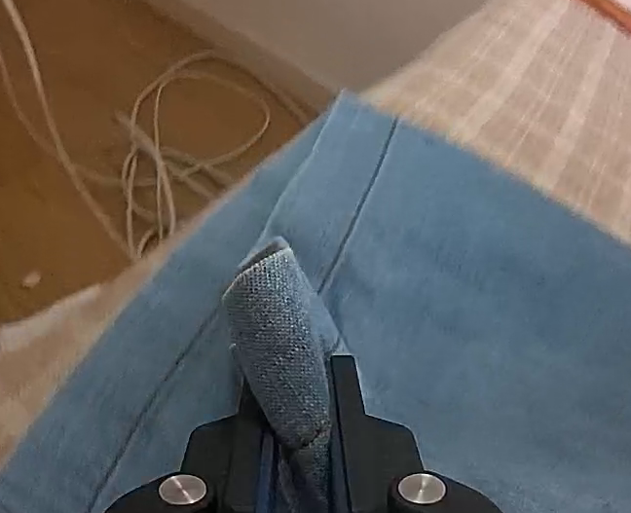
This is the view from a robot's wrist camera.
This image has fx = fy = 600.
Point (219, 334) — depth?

19.2 centimeters

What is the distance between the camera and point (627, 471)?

19.2 centimeters

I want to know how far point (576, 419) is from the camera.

20.3 centimeters

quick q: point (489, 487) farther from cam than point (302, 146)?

No

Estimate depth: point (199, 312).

19.7 centimeters

